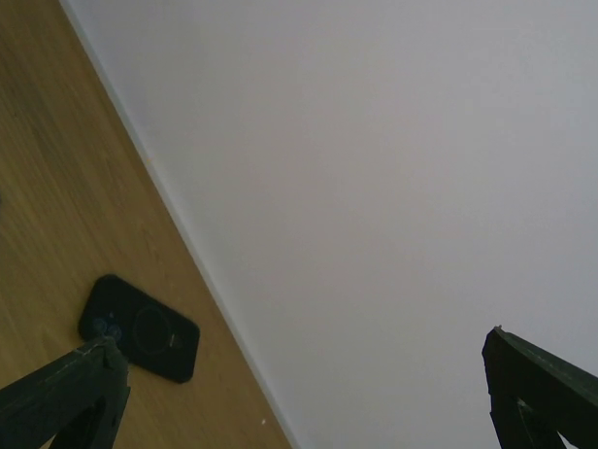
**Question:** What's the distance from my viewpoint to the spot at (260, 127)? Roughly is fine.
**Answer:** About 49cm

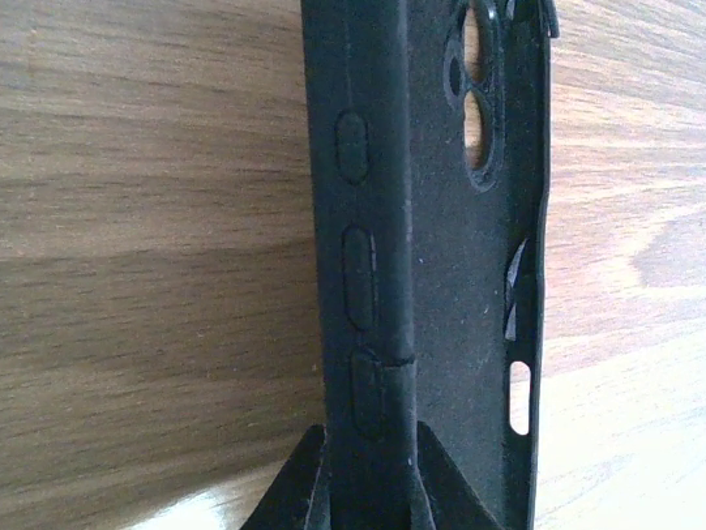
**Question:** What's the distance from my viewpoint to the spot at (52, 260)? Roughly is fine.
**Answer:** About 7cm

